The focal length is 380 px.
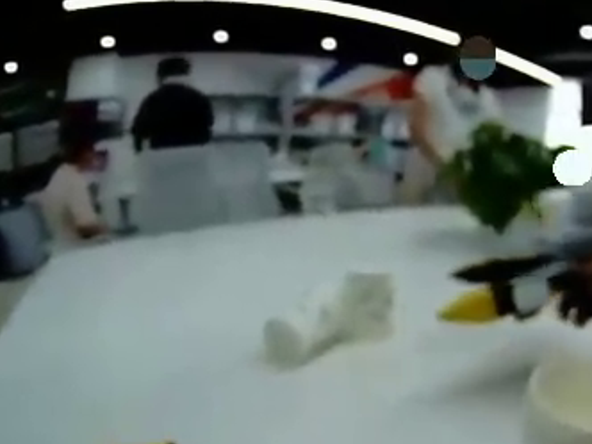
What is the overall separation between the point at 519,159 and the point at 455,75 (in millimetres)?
983

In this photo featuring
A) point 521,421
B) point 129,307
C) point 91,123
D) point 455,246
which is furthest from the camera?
point 91,123

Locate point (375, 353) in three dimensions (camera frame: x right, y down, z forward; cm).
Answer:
(8.6, 14.5, 39.5)

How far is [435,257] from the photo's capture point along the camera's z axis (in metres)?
0.762

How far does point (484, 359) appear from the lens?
1.178 ft

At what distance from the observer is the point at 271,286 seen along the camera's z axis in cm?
62.7

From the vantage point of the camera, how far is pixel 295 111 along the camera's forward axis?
17.852ft

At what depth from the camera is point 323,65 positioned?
219.09 inches

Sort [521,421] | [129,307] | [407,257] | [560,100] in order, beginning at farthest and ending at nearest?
[560,100] > [407,257] > [129,307] > [521,421]

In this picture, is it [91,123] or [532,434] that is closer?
[532,434]

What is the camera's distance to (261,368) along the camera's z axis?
0.381m

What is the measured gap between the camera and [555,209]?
0.965 ft

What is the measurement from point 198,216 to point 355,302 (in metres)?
0.842

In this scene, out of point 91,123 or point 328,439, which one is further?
point 91,123

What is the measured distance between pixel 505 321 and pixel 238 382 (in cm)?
35.6

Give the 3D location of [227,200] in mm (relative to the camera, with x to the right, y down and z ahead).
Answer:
(-222, -72, 1213)

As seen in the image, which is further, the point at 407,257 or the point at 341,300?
the point at 407,257

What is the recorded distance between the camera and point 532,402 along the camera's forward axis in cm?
14.7

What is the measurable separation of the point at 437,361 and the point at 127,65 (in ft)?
17.697

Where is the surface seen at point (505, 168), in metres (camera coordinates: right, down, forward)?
(0.421, -0.124, 0.694)

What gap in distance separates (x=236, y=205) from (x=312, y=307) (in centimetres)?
86.5

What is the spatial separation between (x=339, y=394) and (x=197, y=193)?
37.40 inches

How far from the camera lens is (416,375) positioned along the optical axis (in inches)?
13.60
